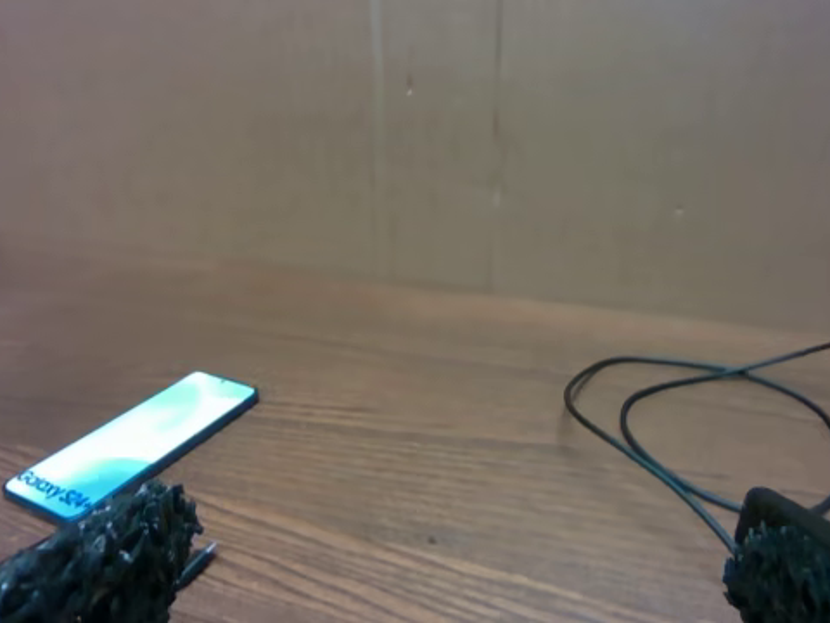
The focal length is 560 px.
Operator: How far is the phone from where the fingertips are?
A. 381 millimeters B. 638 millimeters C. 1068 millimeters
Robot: A
